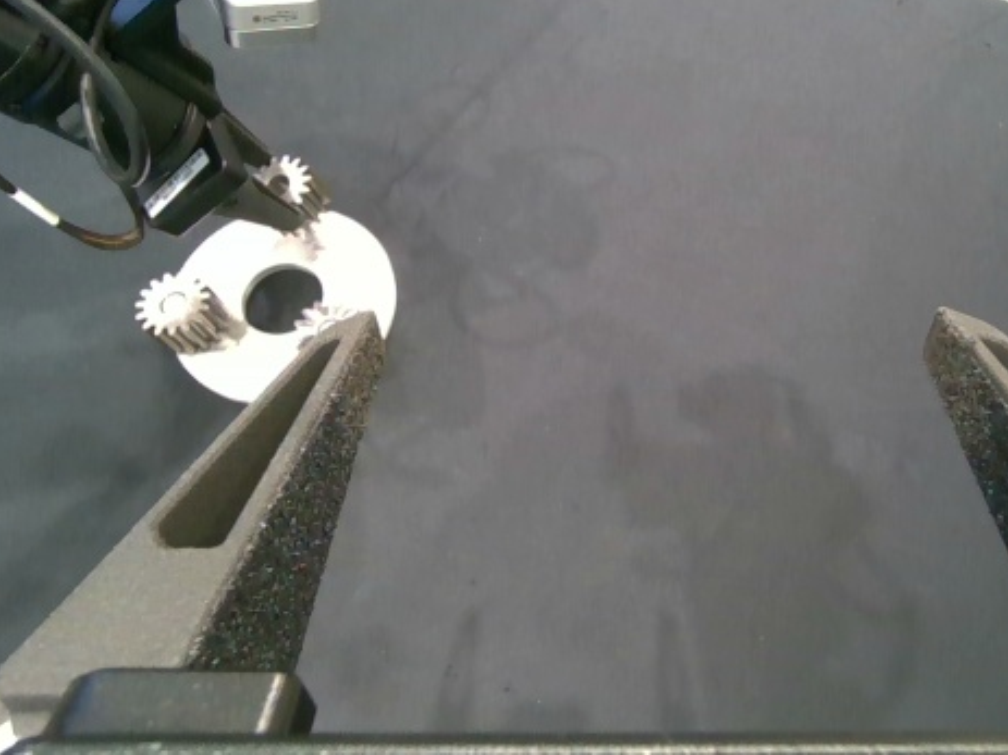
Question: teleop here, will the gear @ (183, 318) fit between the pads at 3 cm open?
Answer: No.

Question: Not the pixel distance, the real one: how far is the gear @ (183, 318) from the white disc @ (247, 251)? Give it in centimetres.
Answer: I'd say 6.1 cm.

